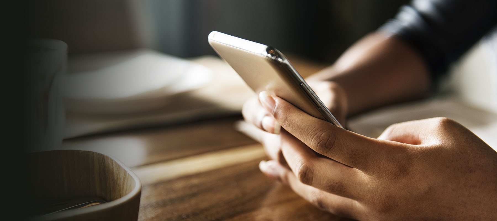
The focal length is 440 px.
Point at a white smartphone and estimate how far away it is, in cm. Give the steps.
Location: (269, 72)
Edge pixels: (210, 33), (342, 127)
Size in the image = √((342 − 210)² + (127 − 33)²) = 162 px
True size ≈ 11.5 cm
Distance from the camera = focal length × true size / size in the image = 440 × 11.5 / 162 = 31.2 cm
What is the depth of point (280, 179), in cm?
43.4
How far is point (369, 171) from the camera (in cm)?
32.6
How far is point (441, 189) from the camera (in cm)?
33.1
